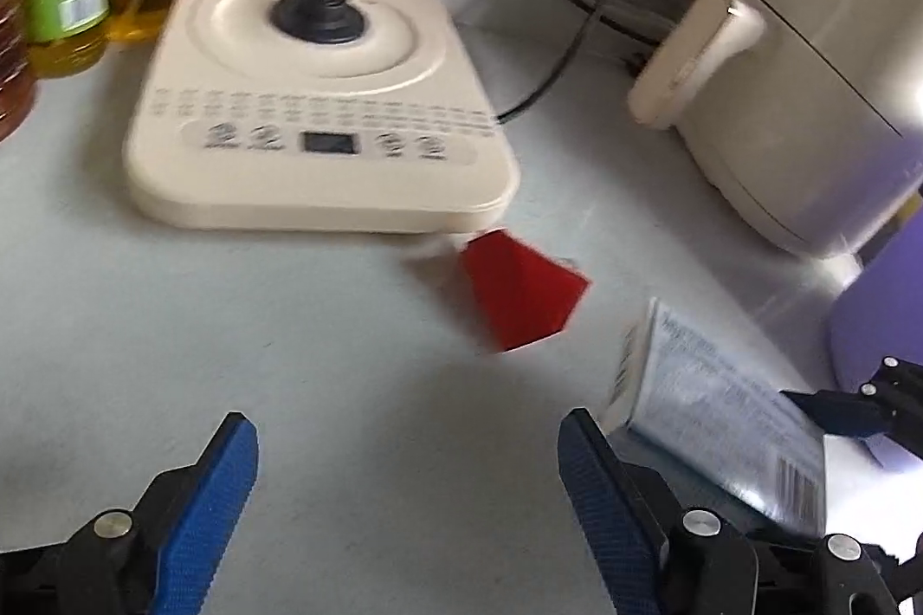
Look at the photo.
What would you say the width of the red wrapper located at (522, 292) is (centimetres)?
3.7 centimetres.

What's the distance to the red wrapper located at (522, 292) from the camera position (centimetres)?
20.4 centimetres.

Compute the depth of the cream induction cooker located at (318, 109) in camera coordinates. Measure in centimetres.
22.9 centimetres.

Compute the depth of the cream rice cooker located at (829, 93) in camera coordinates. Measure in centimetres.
23.2 centimetres.

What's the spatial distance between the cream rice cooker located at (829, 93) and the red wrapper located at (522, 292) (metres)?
0.246 metres.

